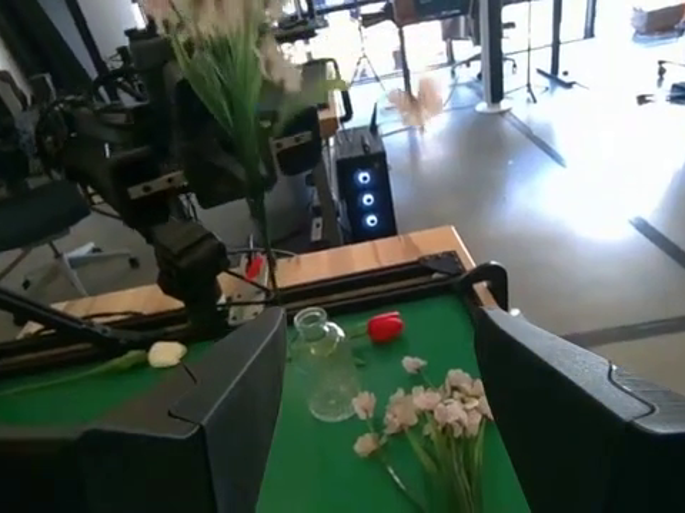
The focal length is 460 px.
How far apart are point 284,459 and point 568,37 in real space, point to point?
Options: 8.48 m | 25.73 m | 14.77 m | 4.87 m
4.87 m
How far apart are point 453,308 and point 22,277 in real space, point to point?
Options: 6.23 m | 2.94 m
2.94 m
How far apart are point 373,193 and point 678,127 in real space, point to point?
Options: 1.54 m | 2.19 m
2.19 m
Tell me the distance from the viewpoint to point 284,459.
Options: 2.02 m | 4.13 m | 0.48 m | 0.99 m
0.48 m
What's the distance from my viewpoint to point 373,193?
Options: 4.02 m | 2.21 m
2.21 m
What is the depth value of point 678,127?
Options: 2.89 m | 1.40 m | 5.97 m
2.89 m
